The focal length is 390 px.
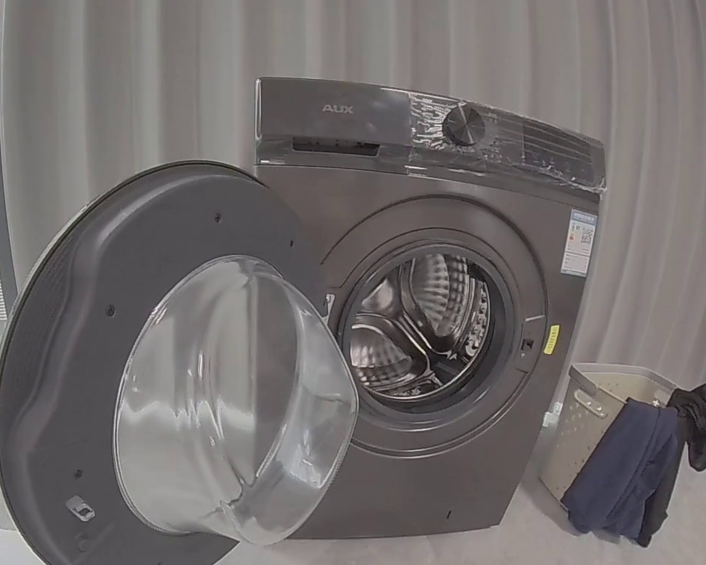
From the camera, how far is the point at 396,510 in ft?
2.373

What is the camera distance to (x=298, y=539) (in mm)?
697

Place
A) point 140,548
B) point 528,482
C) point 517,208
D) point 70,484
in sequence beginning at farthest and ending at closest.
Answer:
point 528,482 → point 517,208 → point 140,548 → point 70,484

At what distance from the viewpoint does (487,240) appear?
0.654 meters

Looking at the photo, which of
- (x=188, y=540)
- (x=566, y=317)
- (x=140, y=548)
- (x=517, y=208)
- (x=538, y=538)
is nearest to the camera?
(x=140, y=548)

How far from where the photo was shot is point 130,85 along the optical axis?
0.917 meters

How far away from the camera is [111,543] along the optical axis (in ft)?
0.749

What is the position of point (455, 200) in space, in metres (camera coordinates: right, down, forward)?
(0.158, -0.127, 0.625)

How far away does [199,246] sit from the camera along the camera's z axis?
0.308 meters

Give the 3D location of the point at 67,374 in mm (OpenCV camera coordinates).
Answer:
(-182, 52, 202)

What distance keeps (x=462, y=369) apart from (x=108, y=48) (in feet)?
3.858

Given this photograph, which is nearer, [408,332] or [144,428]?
[144,428]

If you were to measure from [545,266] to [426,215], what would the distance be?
236 mm

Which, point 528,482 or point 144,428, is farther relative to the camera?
point 528,482

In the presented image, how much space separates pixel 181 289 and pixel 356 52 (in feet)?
3.346

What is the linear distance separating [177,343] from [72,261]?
9.9 centimetres

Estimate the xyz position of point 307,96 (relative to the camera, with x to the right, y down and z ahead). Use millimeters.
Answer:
(-52, -261, 540)

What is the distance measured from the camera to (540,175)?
25.08 inches

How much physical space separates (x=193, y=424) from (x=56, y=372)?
11.1 centimetres

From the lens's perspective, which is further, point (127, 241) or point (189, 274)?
point (189, 274)

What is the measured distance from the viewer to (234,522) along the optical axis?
270 mm

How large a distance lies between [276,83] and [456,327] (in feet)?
1.957

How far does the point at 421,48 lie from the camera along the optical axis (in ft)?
3.621
